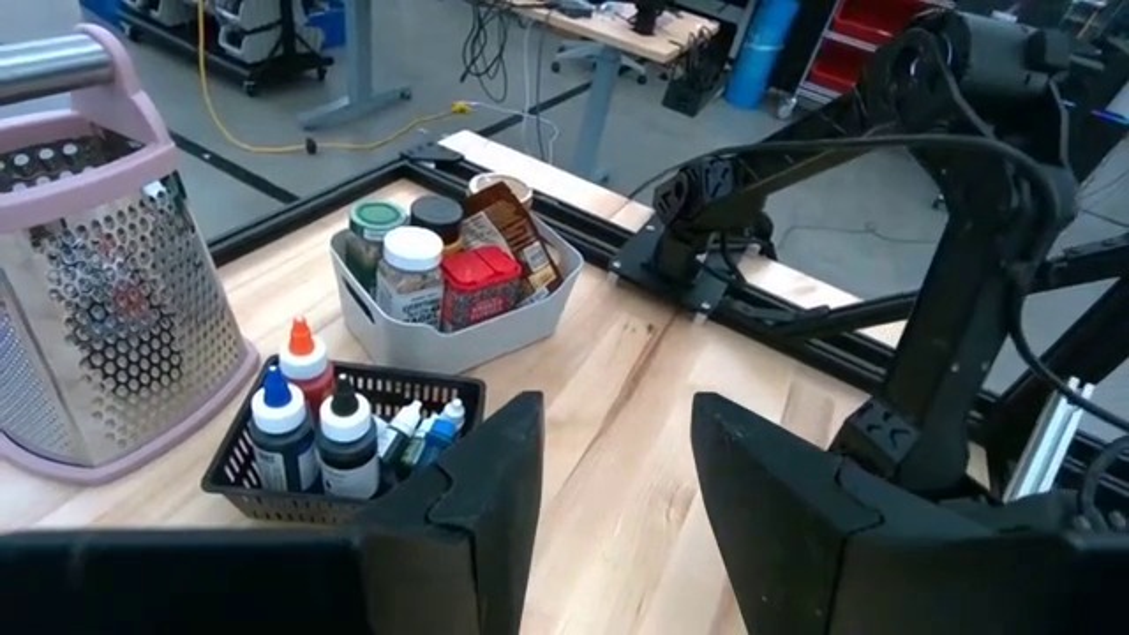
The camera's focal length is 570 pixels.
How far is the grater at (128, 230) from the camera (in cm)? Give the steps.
Physical size ≈ 25.5 cm
Endpoints: (128, 59), (128, 471)
Apparent size = 471 − 59 = 412 px
Depth = focal length × physical size ÷ apparent size = 570 × 25.5 ÷ 412 = 35.3 cm
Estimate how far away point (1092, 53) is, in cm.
301.2
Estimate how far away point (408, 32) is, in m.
3.73
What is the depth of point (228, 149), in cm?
227.4
